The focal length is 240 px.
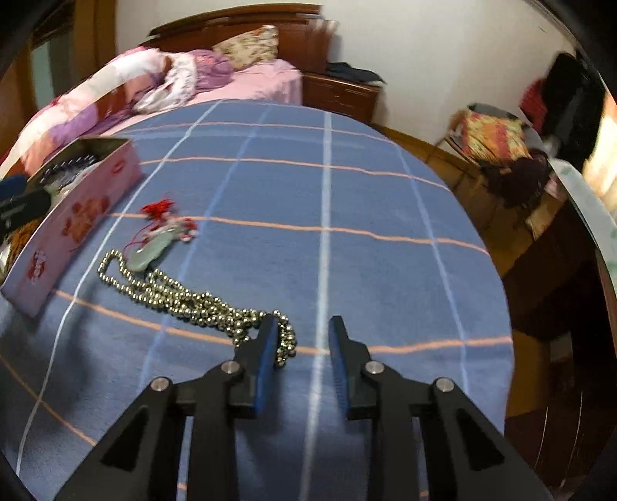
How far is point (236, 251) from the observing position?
15.9 cm

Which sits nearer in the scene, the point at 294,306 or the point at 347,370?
the point at 347,370

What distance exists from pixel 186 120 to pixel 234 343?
330mm

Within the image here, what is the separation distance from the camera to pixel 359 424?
9.8 centimetres

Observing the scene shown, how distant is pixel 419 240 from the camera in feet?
0.577

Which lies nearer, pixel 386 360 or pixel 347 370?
pixel 347 370

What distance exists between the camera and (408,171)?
0.769 feet

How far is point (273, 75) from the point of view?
3.703 ft

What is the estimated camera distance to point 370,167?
0.759ft

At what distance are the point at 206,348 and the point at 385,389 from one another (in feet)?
0.315

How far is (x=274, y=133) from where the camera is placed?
0.857ft

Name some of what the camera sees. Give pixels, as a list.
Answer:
- silver bead necklace [193,301]

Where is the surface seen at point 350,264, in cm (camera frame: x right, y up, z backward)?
(3.4, -0.1, -15.9)

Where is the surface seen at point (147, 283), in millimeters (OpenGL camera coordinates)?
(-102, -13, -134)

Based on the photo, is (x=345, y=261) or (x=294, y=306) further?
(x=345, y=261)

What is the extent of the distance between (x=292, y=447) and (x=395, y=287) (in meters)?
0.116

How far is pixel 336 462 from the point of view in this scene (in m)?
0.085

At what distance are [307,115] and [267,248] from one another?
25.7 cm
